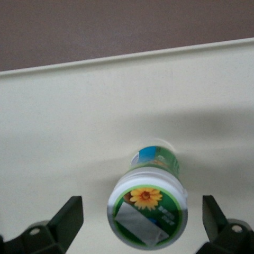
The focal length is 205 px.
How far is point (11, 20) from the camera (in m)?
0.200
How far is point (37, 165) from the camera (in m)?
0.224
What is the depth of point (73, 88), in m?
0.207
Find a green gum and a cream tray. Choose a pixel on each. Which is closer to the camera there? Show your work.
Green gum: at (147, 211), depth ≈ 13.4 cm
Cream tray: at (249, 106), depth ≈ 20.2 cm
Depths: 13.4 < 20.2
Answer: green gum
